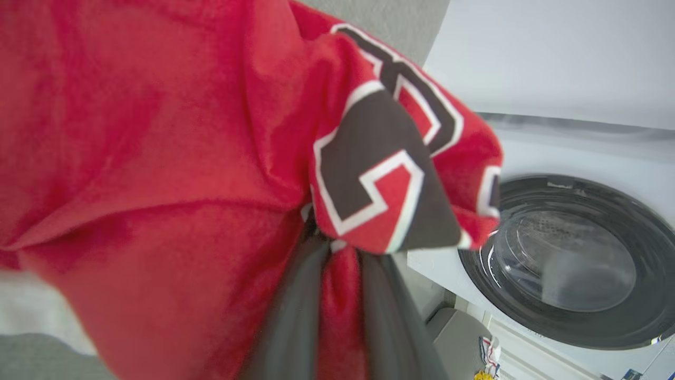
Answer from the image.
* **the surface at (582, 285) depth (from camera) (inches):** 23
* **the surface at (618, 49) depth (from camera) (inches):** 16
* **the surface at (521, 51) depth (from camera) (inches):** 21
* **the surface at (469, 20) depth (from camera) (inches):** 20
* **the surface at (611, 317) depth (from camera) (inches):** 21
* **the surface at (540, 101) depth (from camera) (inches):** 25
